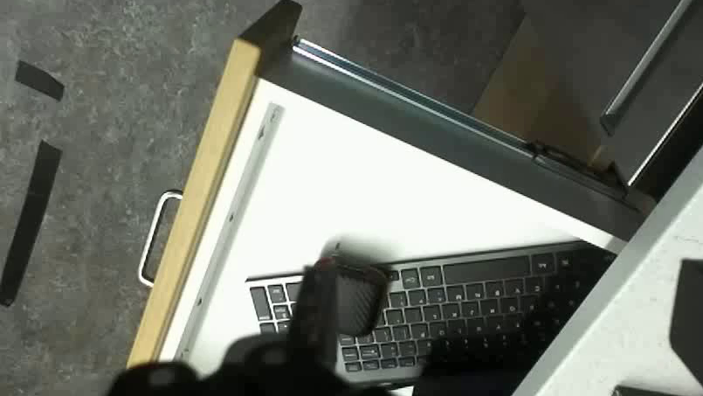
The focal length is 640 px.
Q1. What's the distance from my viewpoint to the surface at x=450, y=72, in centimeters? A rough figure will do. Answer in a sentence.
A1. Looking through the camera, the surface at x=450, y=72 is about 125 cm away.

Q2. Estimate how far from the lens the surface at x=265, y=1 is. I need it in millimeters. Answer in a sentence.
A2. The surface at x=265, y=1 sits 1232 mm from the camera.

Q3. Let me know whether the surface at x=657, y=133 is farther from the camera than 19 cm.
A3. Yes

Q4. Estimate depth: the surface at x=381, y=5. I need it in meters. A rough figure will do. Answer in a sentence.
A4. The surface at x=381, y=5 lies at roughly 1.21 m from the camera.

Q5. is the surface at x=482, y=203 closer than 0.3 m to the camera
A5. No

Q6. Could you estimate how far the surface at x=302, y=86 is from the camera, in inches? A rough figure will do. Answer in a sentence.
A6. Relative to the camera, the surface at x=302, y=86 sits at a depth of 18 in.

